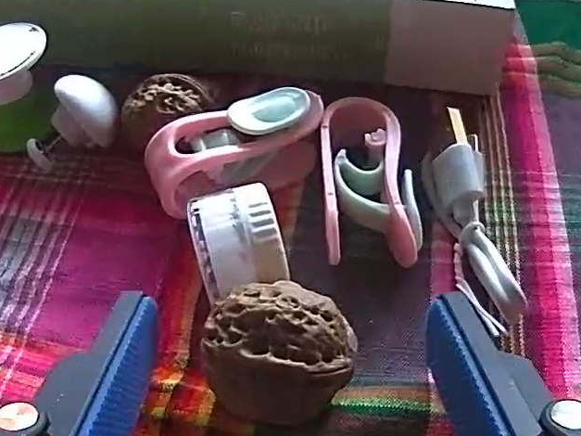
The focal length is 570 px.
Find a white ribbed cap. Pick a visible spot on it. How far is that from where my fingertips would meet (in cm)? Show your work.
Where the fingertips would meet: pixel (292, 316), depth ≈ 12.9 cm
White ribbed cap: pixel (235, 234), depth ≈ 12.3 cm
Forward = object depth - fingertip depth = 12.3 - 12.9 = -0.6 cm
Right of the fingertips ≈ -1.2 cm
Down from the fingertips ≈ -2.0 cm
Distance = √(forward² + right² + down²) = √((-0.6)² + (-1.2)² + (-2.0)²) = 2.4 cm
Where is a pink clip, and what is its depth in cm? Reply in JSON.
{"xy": [218, 141], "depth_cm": 15.0}
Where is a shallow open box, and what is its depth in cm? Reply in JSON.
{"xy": [197, 38], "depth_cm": 18.5}
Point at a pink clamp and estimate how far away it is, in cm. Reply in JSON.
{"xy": [371, 176], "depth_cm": 14.6}
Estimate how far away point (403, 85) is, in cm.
18.7
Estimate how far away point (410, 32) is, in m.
0.17
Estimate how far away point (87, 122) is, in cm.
16.0
